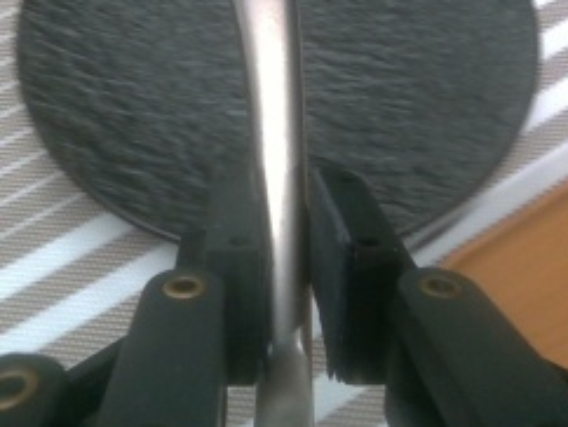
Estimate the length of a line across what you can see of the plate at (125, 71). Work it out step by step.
True size ≈ 19.7 cm
Opposite edges: (19, 68), (538, 68)
Size in the image = 538 - 19 = 519 px
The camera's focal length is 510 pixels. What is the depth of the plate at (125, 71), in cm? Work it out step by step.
Distance = focal length × true size / size in the image = 510 × 19.7 / 519 = 19.4 cm
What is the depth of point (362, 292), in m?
0.07
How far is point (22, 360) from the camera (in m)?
0.06
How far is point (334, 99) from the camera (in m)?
0.20
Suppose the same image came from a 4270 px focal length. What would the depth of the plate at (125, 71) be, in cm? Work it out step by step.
Distance = focal length × true size / size in the image = 4270 × 19.7 / 519 = 162.1 cm
